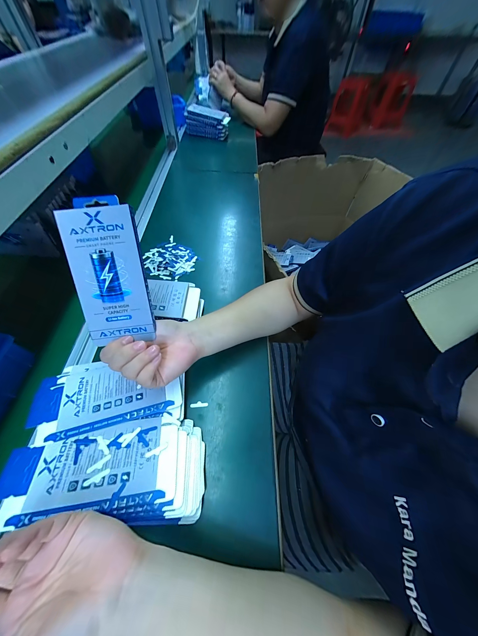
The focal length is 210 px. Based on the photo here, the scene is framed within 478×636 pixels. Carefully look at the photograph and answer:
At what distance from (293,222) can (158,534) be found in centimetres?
119.6

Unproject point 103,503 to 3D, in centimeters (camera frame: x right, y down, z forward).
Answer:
(-14.3, 19.7, 22.6)

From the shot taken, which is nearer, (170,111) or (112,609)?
(112,609)

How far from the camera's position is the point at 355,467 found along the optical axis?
22.2 centimetres

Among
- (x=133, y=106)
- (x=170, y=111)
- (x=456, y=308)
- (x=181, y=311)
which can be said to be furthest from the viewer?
(x=133, y=106)

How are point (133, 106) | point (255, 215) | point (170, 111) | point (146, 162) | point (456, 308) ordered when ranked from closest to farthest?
point (456, 308)
point (255, 215)
point (170, 111)
point (133, 106)
point (146, 162)

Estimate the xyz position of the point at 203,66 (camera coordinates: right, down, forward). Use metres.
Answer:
(-0.236, -1.672, 1.422)

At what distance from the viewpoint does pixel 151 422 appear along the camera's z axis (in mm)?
281

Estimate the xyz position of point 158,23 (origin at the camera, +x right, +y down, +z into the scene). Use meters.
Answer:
(-0.217, -0.797, 0.579)

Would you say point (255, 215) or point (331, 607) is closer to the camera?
point (331, 607)

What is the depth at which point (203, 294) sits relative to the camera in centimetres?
43.8

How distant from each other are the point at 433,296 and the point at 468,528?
0.151m

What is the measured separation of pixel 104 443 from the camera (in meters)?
0.262

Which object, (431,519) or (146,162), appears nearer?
(431,519)

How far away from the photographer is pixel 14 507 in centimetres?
22.2

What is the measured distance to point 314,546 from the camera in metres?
0.355

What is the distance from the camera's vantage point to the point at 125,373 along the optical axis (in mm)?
243

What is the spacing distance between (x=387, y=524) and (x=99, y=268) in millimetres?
371

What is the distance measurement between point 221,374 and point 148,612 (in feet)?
0.769

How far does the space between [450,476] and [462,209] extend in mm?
191

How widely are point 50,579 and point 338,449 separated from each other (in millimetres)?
284

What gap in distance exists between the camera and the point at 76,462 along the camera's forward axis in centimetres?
24.8

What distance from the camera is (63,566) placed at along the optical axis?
0.586 feet
